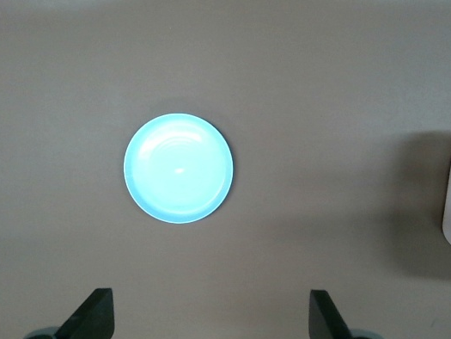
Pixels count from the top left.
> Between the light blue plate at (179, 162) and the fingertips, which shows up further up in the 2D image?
The light blue plate at (179, 162).
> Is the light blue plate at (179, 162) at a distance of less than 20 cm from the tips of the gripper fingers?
No.
